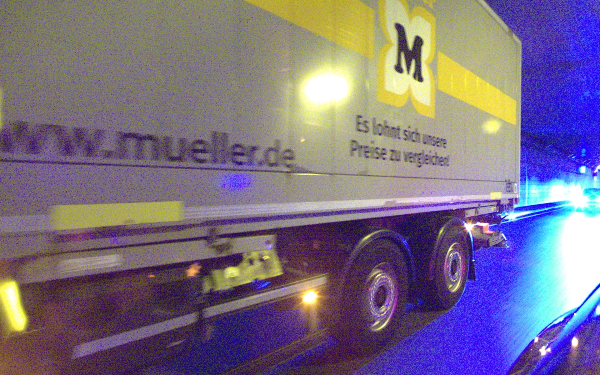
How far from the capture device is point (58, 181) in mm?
1172

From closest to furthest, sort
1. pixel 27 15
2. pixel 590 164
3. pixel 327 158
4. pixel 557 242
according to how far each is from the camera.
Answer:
1. pixel 27 15
2. pixel 327 158
3. pixel 557 242
4. pixel 590 164

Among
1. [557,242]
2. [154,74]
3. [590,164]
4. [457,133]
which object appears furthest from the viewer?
[590,164]

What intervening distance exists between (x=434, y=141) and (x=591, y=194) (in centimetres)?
2365

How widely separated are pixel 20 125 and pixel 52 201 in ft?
0.95

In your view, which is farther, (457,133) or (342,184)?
(457,133)

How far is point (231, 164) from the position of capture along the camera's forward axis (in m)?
1.74

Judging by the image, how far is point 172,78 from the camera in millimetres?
1412

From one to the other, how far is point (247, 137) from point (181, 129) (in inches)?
13.6

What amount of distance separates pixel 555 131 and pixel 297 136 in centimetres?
2361

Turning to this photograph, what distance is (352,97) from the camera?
2.42m

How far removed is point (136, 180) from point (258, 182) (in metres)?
0.61

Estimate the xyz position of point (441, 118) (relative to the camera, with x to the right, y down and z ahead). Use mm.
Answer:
(1577, -683, 3375)

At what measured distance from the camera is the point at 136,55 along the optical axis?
1277 mm

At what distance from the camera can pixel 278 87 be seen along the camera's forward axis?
1.79 metres

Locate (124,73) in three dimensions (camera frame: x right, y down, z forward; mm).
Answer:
(-770, -476, 1393)

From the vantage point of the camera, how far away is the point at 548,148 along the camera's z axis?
2324 cm

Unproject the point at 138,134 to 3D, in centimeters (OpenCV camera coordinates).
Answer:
(-69, -21, 135)

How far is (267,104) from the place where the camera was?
1744mm

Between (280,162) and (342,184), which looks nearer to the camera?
(280,162)

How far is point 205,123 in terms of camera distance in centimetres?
152

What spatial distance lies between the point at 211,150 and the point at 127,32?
23.1 inches

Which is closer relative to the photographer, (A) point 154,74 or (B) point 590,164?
(A) point 154,74
